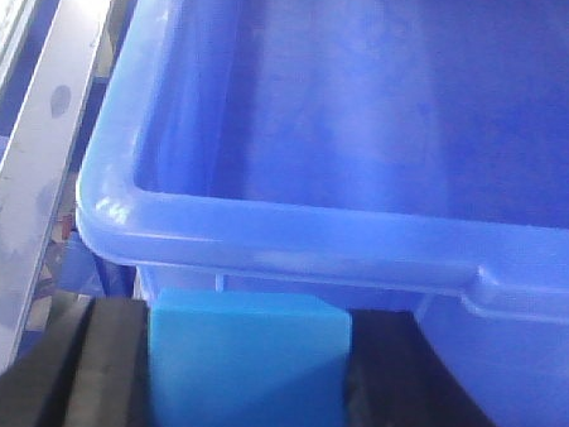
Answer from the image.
Between the bright blue block at pixel (250,402) and the large blue bin at pixel (345,225), the greater distance from the camera belongs to the large blue bin.
From the lens, the surface at (261,269) is about 7 inches away.
Relative to the camera, the surface at (249,273) sits at a depth of 7 inches.
The vector from the bright blue block at pixel (250,402) to the surface at (130,318) has a length of 1 inch.
